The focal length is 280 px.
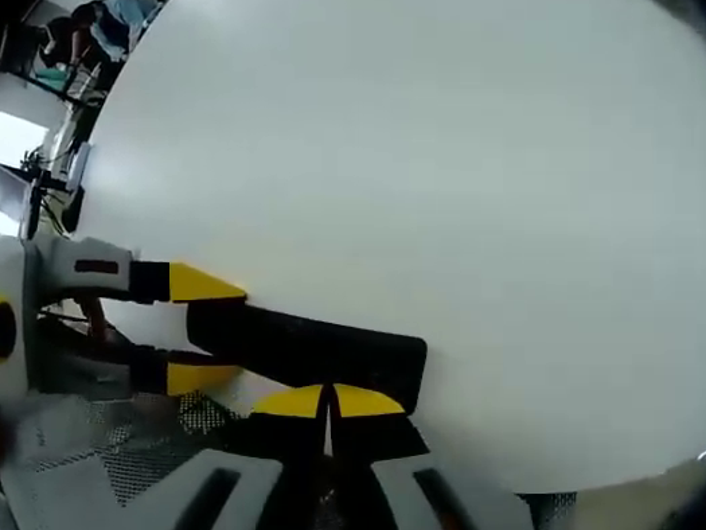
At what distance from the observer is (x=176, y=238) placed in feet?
0.660

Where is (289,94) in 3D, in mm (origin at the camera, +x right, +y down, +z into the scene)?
(-43, -123, 175)

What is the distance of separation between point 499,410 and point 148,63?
68.8 centimetres

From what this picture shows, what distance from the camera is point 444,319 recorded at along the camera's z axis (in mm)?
125

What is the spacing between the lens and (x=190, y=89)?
0.234 metres

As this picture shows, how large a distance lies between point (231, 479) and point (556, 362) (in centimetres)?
13.5

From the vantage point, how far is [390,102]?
0.146 m

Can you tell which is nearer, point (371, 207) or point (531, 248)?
point (531, 248)

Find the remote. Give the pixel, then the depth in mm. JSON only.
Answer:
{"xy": [311, 345], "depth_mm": 136}

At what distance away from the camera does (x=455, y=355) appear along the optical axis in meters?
0.121

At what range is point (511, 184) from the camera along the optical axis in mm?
119

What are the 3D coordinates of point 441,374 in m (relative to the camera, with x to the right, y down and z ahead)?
(0.042, 0.051, 0.122)

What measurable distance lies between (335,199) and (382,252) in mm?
40

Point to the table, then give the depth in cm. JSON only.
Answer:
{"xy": [439, 136], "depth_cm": 13.4}

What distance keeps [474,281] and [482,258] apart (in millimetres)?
11

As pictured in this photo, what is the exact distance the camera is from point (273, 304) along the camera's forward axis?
15.9 centimetres

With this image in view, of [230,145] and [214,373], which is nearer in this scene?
[214,373]

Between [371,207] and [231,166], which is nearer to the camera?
[371,207]

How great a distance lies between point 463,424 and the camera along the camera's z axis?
0.376 ft

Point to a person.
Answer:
(89, 28)
